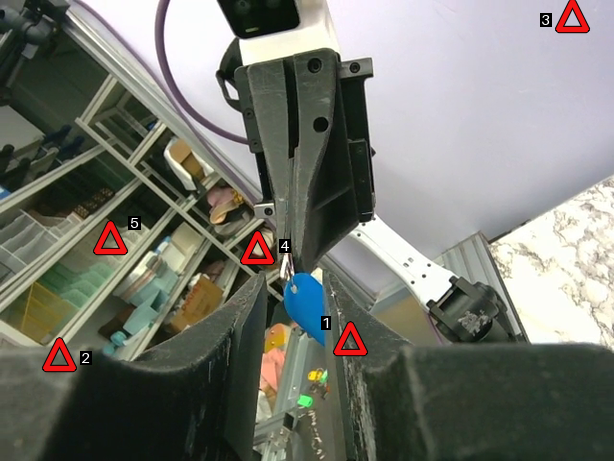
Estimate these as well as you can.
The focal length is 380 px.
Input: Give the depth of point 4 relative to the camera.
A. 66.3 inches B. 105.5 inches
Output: B
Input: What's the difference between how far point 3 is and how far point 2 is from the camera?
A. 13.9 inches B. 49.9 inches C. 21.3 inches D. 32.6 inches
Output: C
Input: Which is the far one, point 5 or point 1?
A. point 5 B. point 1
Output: A
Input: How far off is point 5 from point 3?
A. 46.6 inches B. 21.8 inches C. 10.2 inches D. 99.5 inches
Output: D
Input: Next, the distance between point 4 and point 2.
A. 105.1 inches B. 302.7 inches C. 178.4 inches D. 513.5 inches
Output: A
